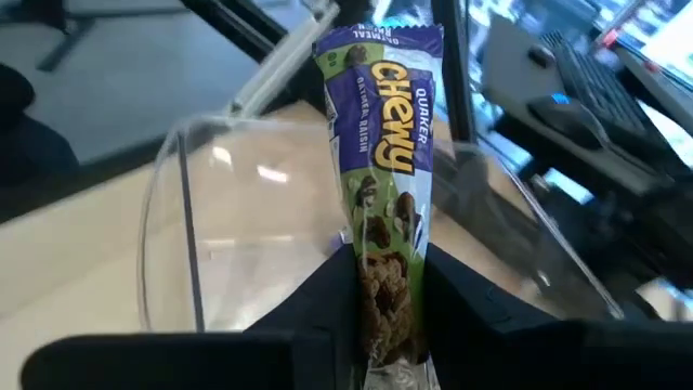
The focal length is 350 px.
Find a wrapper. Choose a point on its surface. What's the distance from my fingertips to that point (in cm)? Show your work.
Where the fingertips would meet: at (386, 256), depth: about 10.9 cm
Wrapper: at (379, 63), depth: about 8.9 cm
Ahead = object depth - fingertip depth = 8.9 - 10.9 = -2.0 cm
Right of the fingertips: about -0.4 cm
Down from the fingertips: about -5.2 cm
Total distance = sqrt(ahead^2 + right^2 + down^2) = sqrt((-2.0)^2 + (-0.4)^2 + (-5.2)^2) = 5.6 cm
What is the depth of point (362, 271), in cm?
8.5
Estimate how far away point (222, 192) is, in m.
0.266
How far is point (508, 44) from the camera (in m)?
0.711
